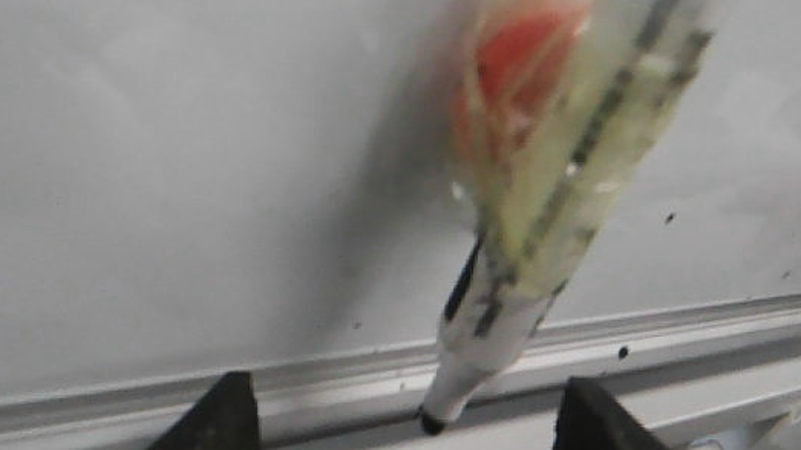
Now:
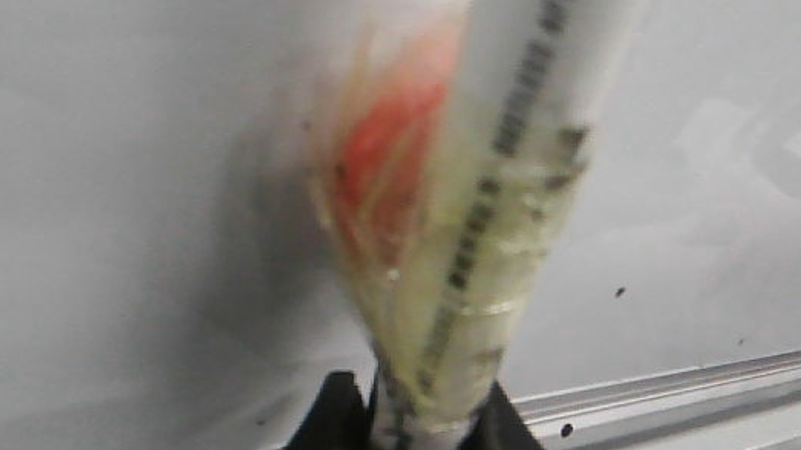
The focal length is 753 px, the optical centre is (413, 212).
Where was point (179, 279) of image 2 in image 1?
[299, 182]
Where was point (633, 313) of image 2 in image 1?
[684, 237]
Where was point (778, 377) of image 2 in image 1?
out of view
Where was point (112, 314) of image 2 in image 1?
[244, 212]
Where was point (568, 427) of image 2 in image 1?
[625, 350]
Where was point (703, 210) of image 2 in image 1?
[751, 134]
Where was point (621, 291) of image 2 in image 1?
[673, 214]
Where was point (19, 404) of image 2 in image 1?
[167, 292]
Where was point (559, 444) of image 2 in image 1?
[617, 366]
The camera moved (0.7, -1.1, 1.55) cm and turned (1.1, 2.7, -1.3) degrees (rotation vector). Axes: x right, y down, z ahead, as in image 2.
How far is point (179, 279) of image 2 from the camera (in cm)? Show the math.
Match in image 1: (299, 182)
Lens distortion: small
Corrected for the turn = (299, 182) rotated by (-1.1, -2.7, 1.3) degrees = (263, 193)
Disparity in y = 193 - 279 = -86 px
Pixels from centre = 193 - 212 = -19 px
Depth = (focal length * move down - pixels from centre * move ahead) / disparity = (753 * (-1.1) - (-19) * 1.55) / (-86) = (-828.3 - (-29.45)) / (-86) = -798.85 / (-86) = 9.3 cm
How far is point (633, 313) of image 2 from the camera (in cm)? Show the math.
Match in image 1: (684, 237)
Lens distortion: small
Corrected for the turn = (684, 237) rotated by (-1.1, -2.7, 1.3) degrees = (644, 257)
Disparity in y = 257 - 313 = -56 px
Pixels from centre = 257 - 212 = 45 px
Depth = (focal length * move down - pixels from centre * move ahead) / disparity = (753 * (-1.1) - 45 * 1.55) / (-56) = (-828.3 - 69.75) / (-56) = -898.05 / (-56) = 16.0 cm
